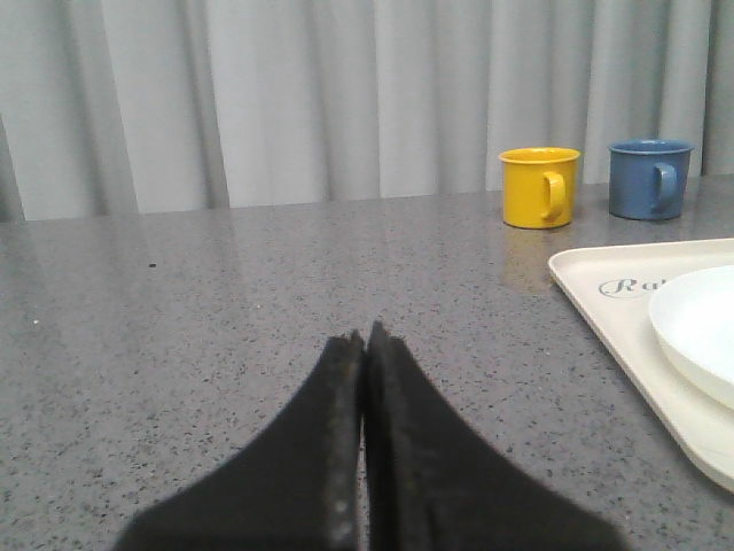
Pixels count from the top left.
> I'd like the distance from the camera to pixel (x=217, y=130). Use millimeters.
Roughly 712 mm
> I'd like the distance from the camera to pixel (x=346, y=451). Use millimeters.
Roughly 75 mm
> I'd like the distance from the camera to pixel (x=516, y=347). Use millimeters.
Roughly 336 mm
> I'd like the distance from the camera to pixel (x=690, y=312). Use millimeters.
Roughly 344 mm
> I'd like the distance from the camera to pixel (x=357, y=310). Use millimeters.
Roughly 404 mm
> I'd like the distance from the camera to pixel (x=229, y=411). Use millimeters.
Roughly 297 mm
